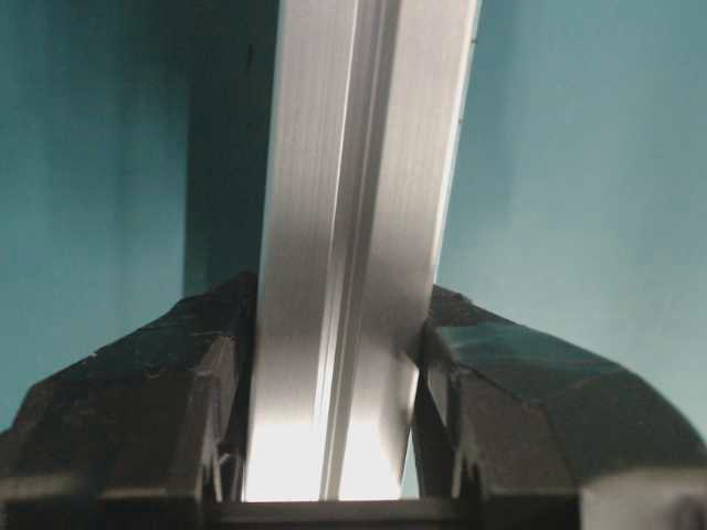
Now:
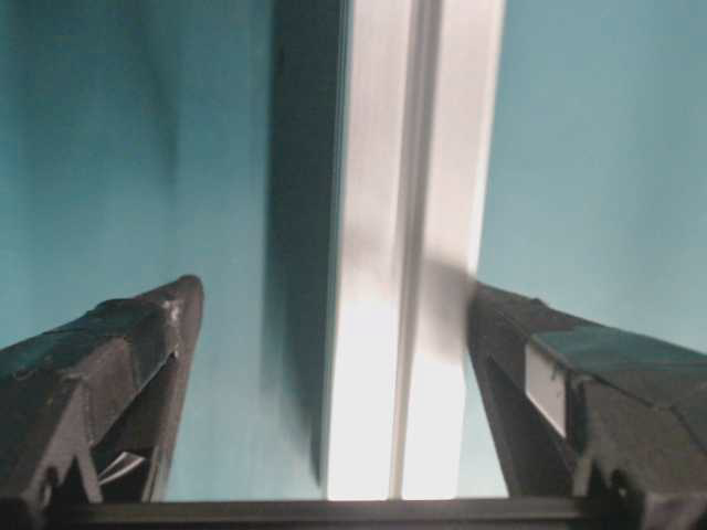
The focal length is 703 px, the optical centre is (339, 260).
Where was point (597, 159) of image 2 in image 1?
[614, 129]
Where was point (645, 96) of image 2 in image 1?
[681, 54]
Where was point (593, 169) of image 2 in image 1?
[609, 141]
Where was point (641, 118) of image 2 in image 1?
[673, 81]
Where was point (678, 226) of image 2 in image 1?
[703, 212]
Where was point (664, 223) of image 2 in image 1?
[687, 208]
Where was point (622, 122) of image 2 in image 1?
[650, 85]
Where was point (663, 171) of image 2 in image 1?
[692, 147]
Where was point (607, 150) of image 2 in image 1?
[627, 119]
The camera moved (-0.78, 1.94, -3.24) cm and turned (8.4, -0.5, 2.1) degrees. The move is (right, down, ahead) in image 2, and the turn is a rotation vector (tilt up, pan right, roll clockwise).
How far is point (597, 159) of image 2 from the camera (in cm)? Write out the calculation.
In image 1: (614, 129)
Lens distortion: small
Without the rotation = (614, 129) rotated by (-8.4, 0.5, -2.1) degrees = (613, 223)
Disparity in y = 223 - 159 = 64 px
Pixels from centre = 223 - 260 = -37 px
Depth = (focal length × move down - pixels from centre × move ahead) / disparity = (703 × 1.94 - (-37) × (-3.24)) / 64 = (1363.82 - 119.88) / 64 = 1243.94 / 64 = 19.4 cm
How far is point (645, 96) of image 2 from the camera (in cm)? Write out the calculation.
In image 1: (681, 54)
Lens distortion: small
Without the rotation = (681, 54) rotated by (-8.4, 0.5, -2.1) degrees = (672, 149)
Disparity in y = 149 - 96 = 53 px
Pixels from centre = 149 - 260 = -111 px
Depth = (focal length × move down - pixels from centre × move ahead) / disparity = (703 × 1.94 - (-111) × (-3.24)) / 53 = (1363.82 - 359.64) / 53 = 1004.18 / 53 = 18.9 cm
